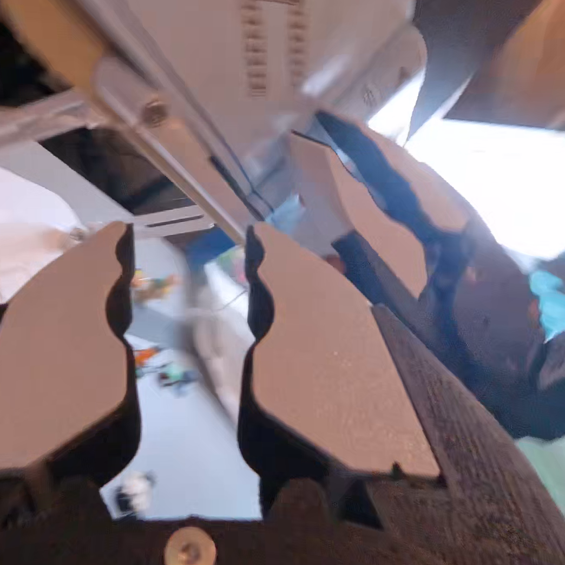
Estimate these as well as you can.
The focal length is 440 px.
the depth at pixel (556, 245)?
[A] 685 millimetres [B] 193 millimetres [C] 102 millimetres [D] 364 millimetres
[A] 685 millimetres
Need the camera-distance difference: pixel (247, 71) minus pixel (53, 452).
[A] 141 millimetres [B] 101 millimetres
[B] 101 millimetres
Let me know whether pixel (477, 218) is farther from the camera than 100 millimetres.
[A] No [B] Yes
[B] Yes
